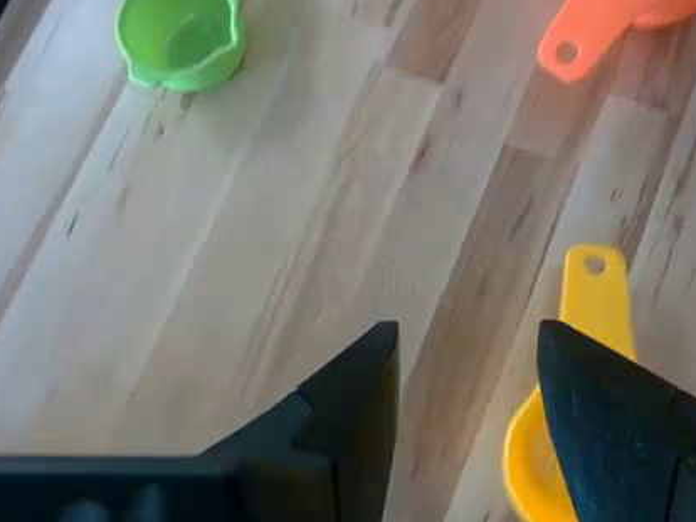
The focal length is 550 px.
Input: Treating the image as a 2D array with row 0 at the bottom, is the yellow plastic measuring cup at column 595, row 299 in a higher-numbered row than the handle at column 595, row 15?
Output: no
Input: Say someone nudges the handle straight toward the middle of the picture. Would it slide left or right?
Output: left
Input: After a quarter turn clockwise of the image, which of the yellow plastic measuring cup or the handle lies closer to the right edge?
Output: the handle
